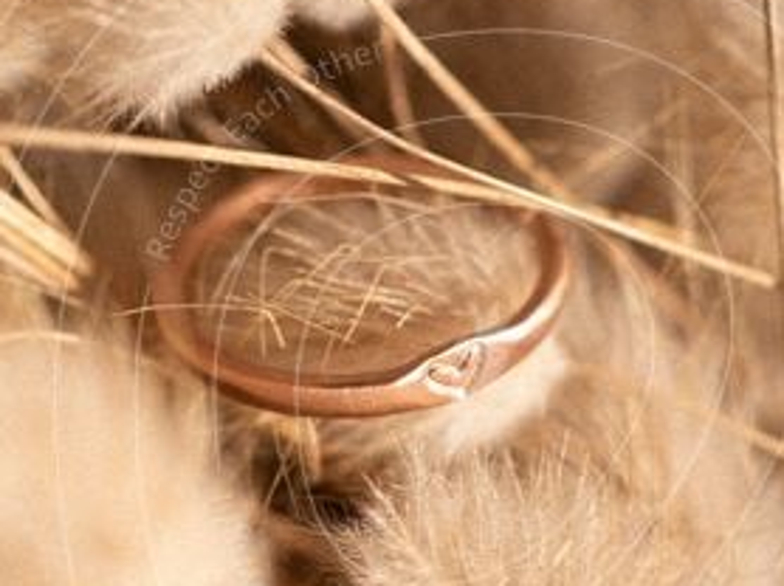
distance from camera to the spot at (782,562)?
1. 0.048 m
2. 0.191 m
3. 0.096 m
3
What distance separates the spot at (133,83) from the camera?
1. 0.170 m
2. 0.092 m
2
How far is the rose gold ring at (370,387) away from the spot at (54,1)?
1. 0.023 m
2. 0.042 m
1
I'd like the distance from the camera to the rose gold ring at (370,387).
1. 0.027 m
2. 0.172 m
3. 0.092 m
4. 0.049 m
3
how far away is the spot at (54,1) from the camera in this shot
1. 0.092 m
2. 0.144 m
1
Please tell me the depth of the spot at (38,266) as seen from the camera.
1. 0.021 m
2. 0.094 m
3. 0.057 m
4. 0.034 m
2
